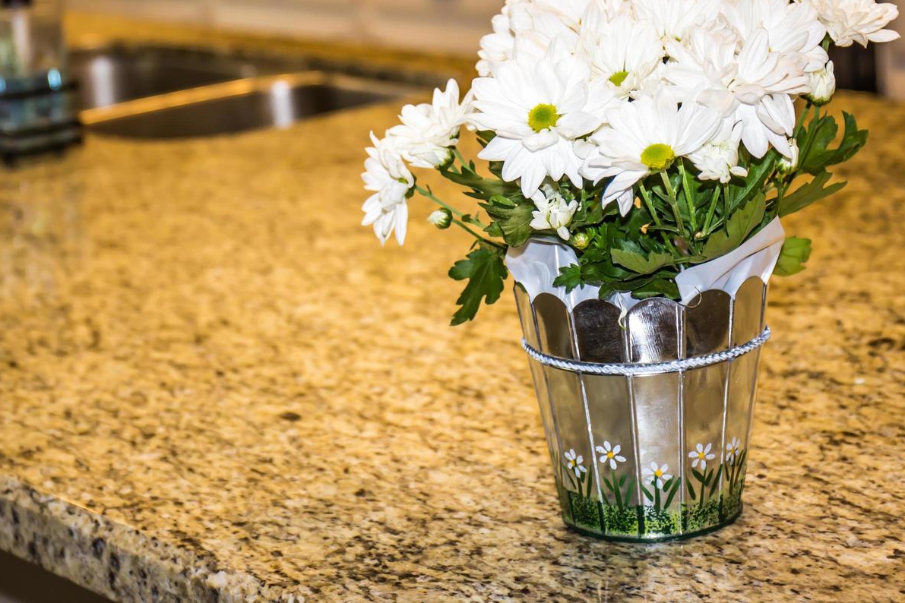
The range from the camera to the silver metal pot is 1.075 metres.
For the soap dispenser at (24, 65) versus the braided silver cord, the deeper object is the soap dispenser.
The bouquet of white flowers has a depth from the camera of 0.998 metres.
The nearer to the camera, of the spot at pixel (343, 354) and the spot at pixel (729, 238), is the spot at pixel (729, 238).
The z-distance from the camera to the spot at pixel (93, 378) is 1.314 metres.
From the look of it, the spot at pixel (488, 354) is 1.321 metres from the camera.
The vector from the soap dispenser at (24, 65) to the silver metal pot at (646, 407) has a length of 0.905 metres.
